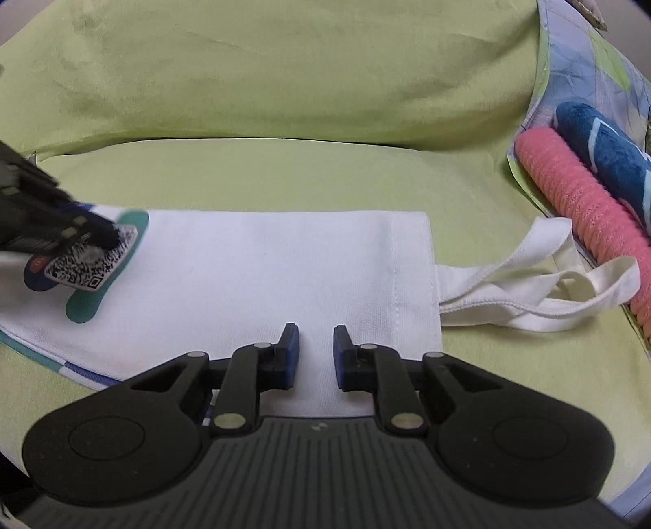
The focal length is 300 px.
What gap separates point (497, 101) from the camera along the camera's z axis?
0.415m

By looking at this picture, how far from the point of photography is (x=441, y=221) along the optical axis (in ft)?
0.965

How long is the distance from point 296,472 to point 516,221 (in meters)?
0.406

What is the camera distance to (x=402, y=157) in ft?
1.490

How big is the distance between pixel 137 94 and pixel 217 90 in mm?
178

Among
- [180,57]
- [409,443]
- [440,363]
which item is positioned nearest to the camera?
[409,443]

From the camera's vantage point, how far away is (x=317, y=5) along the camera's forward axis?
13.78 inches

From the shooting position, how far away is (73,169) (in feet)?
1.329

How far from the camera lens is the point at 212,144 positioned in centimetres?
45.8

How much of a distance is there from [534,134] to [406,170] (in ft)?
0.939

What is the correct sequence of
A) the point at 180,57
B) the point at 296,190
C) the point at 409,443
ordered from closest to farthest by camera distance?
the point at 409,443
the point at 296,190
the point at 180,57

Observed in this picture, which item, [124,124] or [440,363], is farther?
[124,124]

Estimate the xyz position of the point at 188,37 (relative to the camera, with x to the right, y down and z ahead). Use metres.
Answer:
(-0.226, -0.396, 0.377)

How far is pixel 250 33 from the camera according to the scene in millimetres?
378

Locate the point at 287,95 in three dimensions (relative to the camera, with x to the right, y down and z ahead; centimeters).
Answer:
(-5.0, -27.8, 43.7)

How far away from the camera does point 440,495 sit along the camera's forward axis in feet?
0.115

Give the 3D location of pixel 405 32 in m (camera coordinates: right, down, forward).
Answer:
(0.142, -0.380, 0.370)

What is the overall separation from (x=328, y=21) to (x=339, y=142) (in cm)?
22.0

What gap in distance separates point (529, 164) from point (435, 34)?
0.901 ft

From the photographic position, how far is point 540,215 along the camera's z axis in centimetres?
37.9

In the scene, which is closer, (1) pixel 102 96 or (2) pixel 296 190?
(2) pixel 296 190

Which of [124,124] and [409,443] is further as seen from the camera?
[124,124]

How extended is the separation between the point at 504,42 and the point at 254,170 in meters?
0.495
